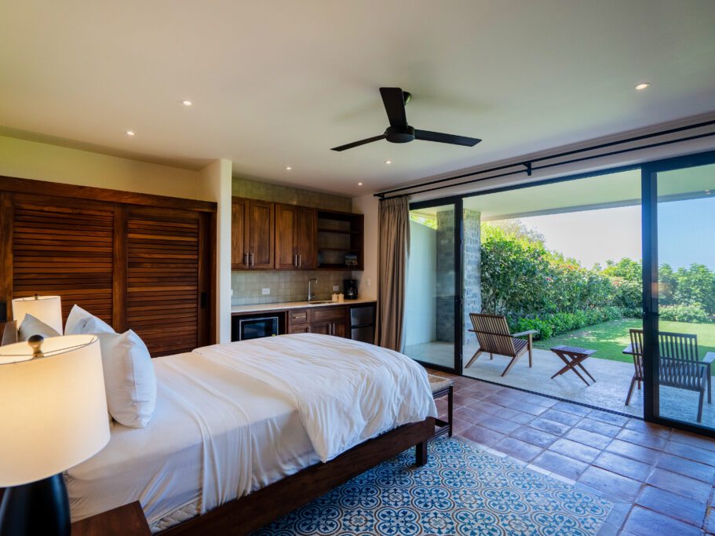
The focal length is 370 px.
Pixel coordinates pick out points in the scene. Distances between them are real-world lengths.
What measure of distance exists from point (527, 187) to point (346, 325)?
302 cm

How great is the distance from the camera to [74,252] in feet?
11.9

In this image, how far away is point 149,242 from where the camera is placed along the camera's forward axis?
4051mm

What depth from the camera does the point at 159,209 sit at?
410 centimetres

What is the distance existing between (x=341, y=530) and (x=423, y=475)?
734mm

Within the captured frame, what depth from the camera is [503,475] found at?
2.50 m

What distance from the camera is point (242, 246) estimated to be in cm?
481

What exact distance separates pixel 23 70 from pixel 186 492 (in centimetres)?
271

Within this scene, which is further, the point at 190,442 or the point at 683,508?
the point at 683,508

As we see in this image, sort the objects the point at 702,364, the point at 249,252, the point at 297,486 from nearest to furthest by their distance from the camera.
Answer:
the point at 297,486, the point at 702,364, the point at 249,252

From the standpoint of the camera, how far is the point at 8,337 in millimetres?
2087

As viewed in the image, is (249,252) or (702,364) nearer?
(702,364)

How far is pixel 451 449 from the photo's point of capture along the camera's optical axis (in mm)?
2881

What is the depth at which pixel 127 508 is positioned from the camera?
1307 millimetres

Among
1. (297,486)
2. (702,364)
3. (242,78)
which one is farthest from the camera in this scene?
(702,364)

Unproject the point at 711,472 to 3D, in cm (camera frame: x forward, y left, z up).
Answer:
(247, -244, -140)

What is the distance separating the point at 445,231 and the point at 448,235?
0.10 metres

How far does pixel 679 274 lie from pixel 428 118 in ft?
8.41

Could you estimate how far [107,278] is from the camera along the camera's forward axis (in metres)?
3.80

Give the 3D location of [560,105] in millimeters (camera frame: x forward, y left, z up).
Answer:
(2759, -1542, 1229)

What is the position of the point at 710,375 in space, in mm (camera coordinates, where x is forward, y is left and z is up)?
(3010, -2962, -900)

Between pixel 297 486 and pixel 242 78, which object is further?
pixel 242 78

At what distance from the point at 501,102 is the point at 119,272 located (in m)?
3.87
